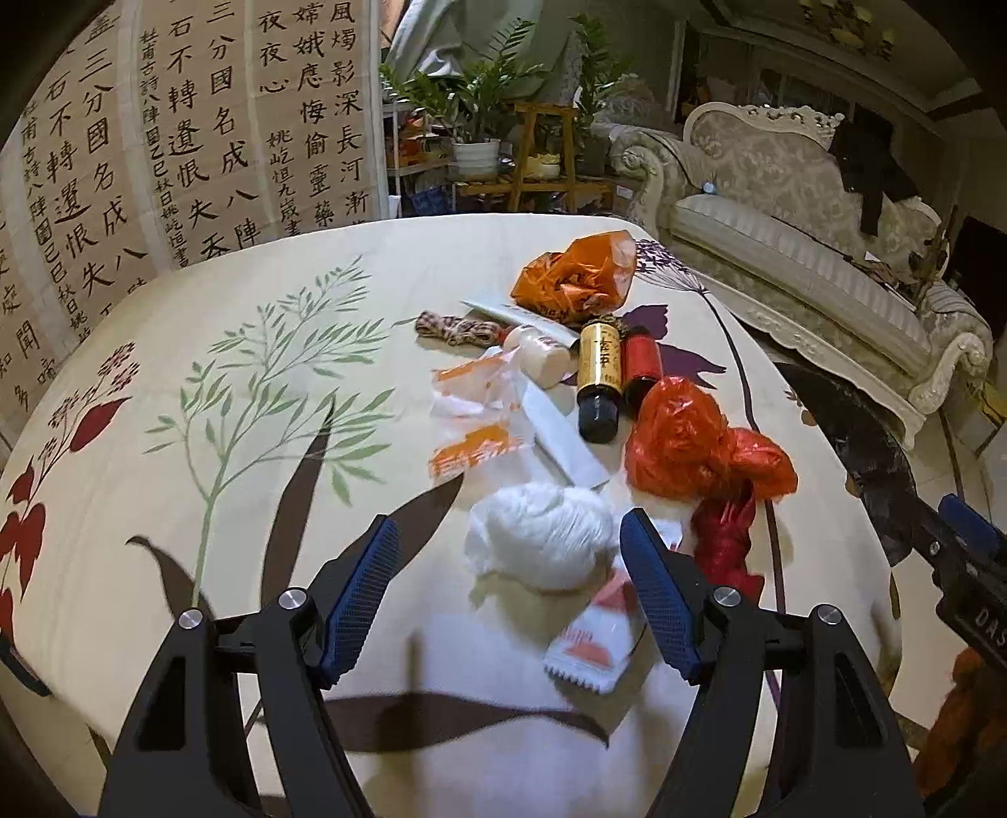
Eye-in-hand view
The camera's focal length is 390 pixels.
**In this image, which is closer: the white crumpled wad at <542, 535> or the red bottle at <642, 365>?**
white crumpled wad

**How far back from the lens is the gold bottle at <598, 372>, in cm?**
18.8

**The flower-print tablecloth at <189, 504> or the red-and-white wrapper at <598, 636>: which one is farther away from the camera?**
flower-print tablecloth

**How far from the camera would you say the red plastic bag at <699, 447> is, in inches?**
5.3

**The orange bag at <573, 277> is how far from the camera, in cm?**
23.5

